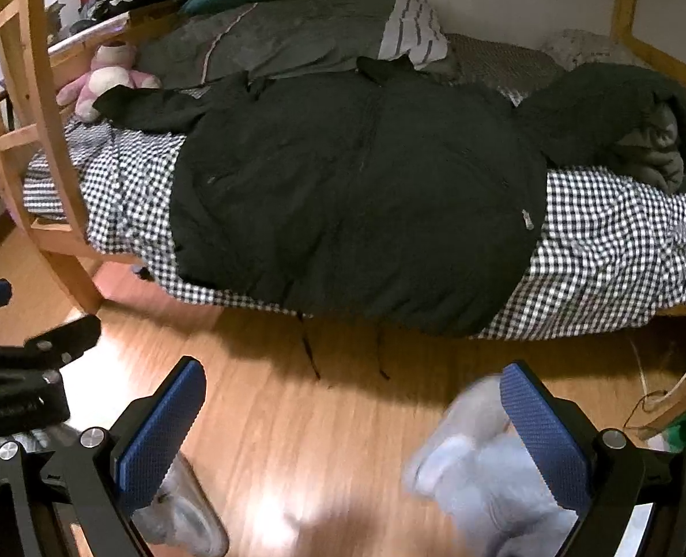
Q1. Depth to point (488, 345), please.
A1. about 28.8 inches

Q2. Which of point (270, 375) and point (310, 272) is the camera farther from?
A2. point (270, 375)

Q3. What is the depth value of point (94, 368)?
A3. about 28.5 inches

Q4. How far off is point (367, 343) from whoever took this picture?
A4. about 29.9 inches

